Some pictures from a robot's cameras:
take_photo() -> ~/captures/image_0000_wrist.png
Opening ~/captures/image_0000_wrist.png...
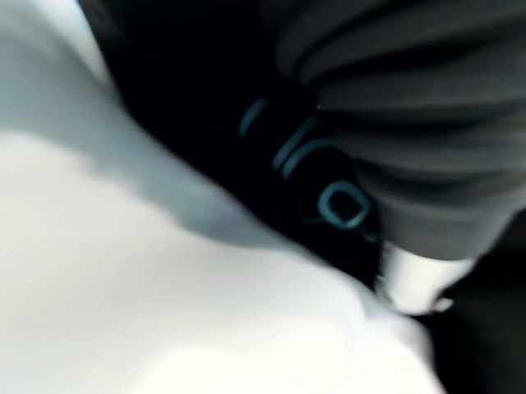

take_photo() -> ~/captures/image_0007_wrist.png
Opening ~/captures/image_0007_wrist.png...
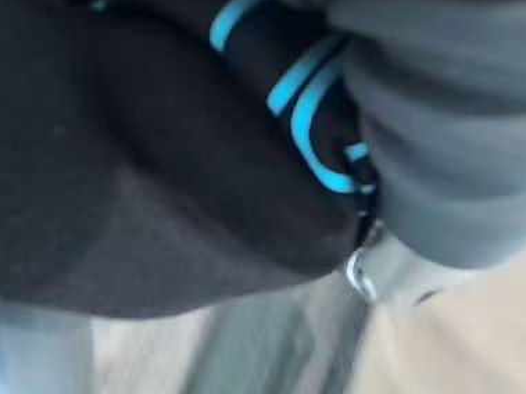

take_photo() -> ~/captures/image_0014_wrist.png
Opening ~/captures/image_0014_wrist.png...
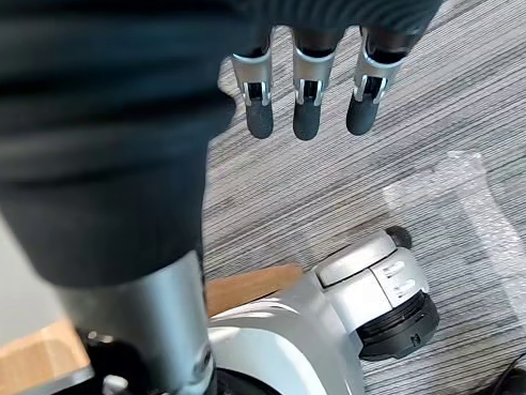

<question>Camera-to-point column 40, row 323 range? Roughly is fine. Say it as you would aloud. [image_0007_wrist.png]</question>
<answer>Four inches.</answer>
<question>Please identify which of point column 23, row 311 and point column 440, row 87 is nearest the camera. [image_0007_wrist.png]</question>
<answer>Point column 440, row 87.</answer>
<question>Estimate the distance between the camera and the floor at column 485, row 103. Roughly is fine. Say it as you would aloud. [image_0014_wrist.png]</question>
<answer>Twenty-two inches.</answer>
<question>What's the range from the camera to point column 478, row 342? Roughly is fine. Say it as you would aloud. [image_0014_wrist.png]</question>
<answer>Twenty-one inches.</answer>
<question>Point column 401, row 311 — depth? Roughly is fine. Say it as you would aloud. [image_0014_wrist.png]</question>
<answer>Twelve inches.</answer>
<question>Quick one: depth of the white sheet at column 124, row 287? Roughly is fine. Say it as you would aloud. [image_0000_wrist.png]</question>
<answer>Two inches.</answer>
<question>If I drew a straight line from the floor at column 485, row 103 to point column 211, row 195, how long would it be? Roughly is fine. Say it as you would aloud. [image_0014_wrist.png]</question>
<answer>Twenty-two inches.</answer>
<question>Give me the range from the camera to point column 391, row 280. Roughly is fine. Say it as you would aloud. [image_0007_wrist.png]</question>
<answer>Four inches.</answer>
